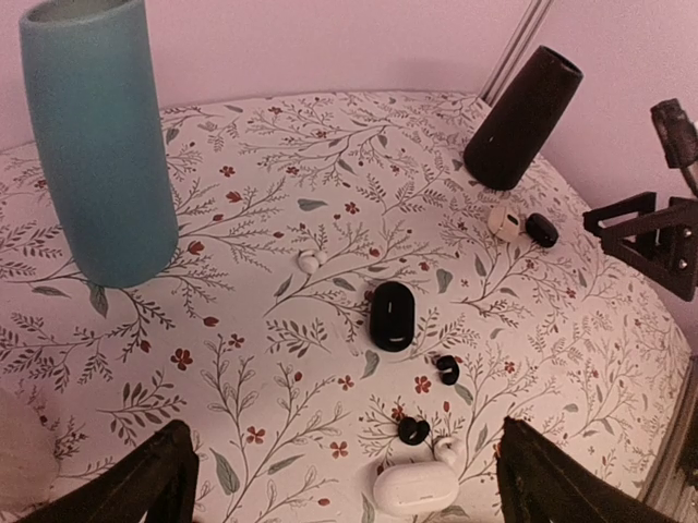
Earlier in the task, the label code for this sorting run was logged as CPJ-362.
How far apart, point to point, are the black cup seen at (521, 118) and the counter seen at (273, 371)?
Answer: Just about 0.424 m.
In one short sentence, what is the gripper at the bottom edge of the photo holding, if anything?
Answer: It does not appear to be holding anything.
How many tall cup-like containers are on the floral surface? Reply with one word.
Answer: Two
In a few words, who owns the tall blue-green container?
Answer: Can't tell from the photo
is the white case seen at (414, 487) more distant from the lens than point (618, 475)
Answer: no
What's the z-distance of the counter seen at (273, 371) from the camera?
Answer: About 0.274 m from the camera.
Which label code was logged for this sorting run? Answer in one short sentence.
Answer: The label code logged was CPJ-362.
